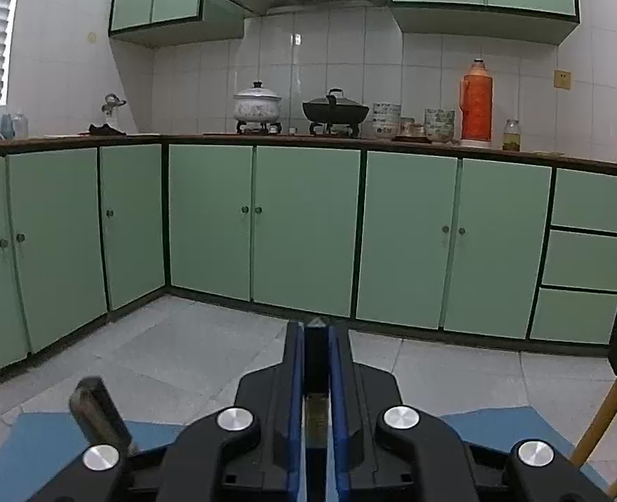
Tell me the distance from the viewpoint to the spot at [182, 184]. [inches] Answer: It's 75.7 inches away.
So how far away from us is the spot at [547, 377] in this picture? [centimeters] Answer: About 138.5 centimeters.
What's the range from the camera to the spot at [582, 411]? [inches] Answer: Estimated at 45.4 inches.
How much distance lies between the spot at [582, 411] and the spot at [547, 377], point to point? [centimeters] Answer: Looks like 24.0 centimeters.
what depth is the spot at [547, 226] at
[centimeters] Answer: The depth is 144.1 centimeters.
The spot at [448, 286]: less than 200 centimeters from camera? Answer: yes
